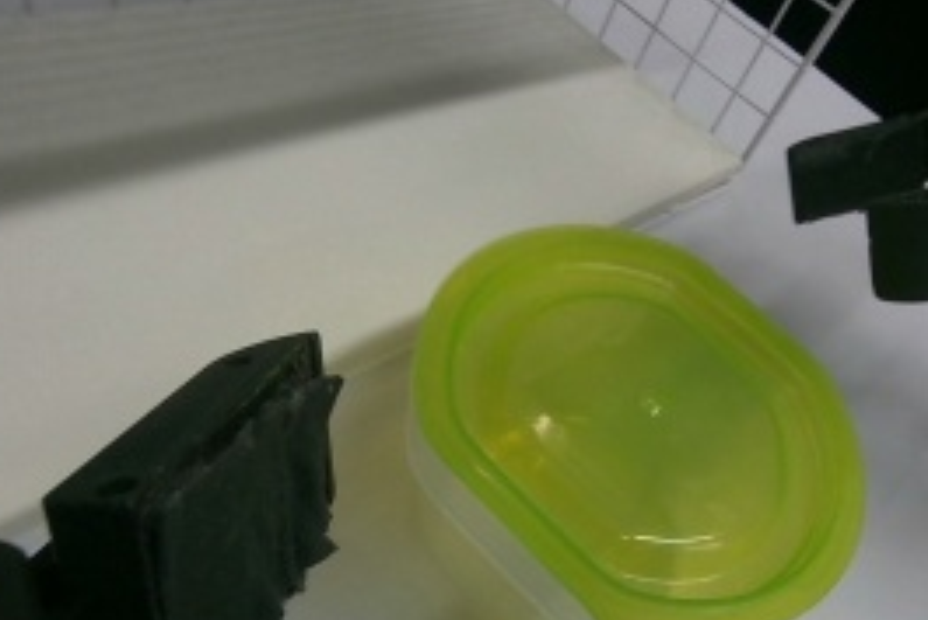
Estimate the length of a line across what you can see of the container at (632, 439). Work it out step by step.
True span ≈ 10.2 cm
Opposite edges: (476, 252), (810, 606)
Span in pixels = sqrt((810 - 476)^2 + (606 - 252)^2) = 487 px
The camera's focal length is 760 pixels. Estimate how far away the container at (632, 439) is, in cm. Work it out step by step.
Depth = focal length * true span / span in pixels = 760 * 10.2 / 487 = 15.9 cm
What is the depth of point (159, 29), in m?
0.251
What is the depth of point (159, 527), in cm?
6.4
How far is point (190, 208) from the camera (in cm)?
21.0
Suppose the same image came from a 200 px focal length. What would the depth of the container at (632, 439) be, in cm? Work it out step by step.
Depth = focal length * true span / span in pixels = 200 * 10.2 / 487 = 4.2 cm
